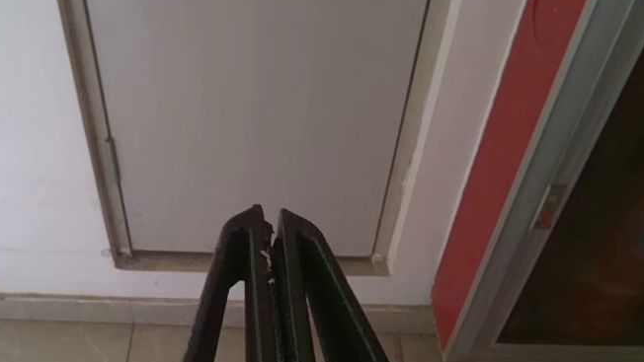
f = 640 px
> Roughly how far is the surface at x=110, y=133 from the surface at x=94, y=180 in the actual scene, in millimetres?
Roughly 90 millimetres
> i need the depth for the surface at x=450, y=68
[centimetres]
Roughly 103.4 centimetres
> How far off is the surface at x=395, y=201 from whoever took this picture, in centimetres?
Roughly 123.6 centimetres
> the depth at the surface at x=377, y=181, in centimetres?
Roughly 121.8 centimetres
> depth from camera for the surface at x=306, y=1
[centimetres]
Roughly 97.5 centimetres
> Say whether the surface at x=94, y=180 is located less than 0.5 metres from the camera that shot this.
No
